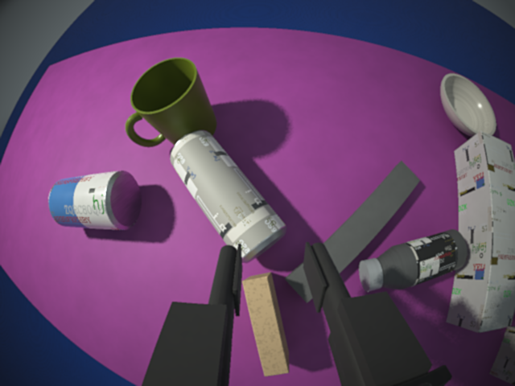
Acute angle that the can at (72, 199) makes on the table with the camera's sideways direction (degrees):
1
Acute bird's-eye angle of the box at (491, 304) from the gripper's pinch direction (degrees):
77
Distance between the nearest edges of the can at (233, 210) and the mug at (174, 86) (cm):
0.6
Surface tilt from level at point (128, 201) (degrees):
90
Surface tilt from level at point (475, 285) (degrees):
90
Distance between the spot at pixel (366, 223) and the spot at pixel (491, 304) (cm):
17.1
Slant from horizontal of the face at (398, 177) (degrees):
0
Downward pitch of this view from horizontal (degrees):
73
